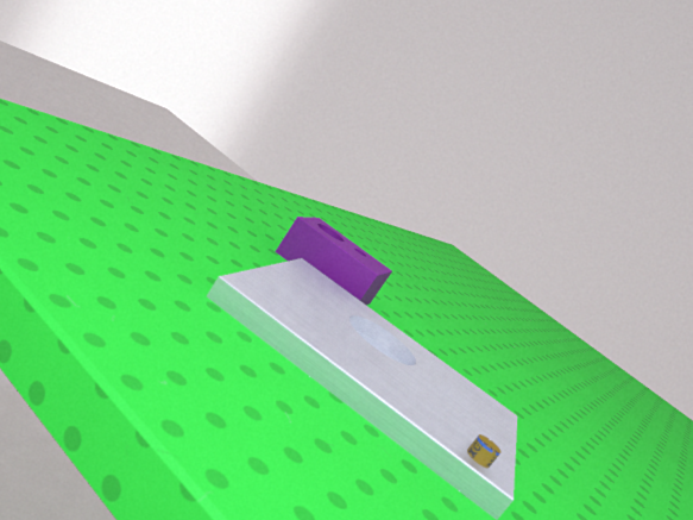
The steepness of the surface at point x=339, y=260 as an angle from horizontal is 90 deg.
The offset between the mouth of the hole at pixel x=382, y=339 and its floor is 0.009m.
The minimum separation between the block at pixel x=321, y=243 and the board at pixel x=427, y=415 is 0.015m.
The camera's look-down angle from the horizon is 11 deg.
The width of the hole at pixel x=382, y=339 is 0.044m.
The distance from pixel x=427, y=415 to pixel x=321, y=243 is 0.165m.
